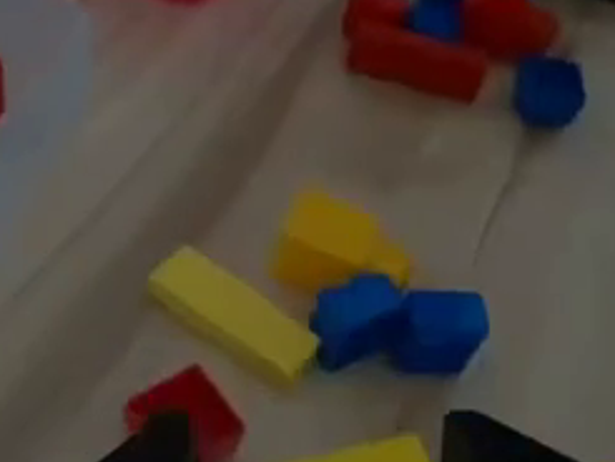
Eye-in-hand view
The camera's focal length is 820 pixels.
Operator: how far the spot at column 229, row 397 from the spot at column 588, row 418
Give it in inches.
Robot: 6.1 in
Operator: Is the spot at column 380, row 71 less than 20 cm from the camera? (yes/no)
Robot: No
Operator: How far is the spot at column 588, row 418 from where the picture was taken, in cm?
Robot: 35.2 cm
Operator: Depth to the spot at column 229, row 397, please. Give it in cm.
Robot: 32.0 cm
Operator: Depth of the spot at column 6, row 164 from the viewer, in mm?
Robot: 328 mm
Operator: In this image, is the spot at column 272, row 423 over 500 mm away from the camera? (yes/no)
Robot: No
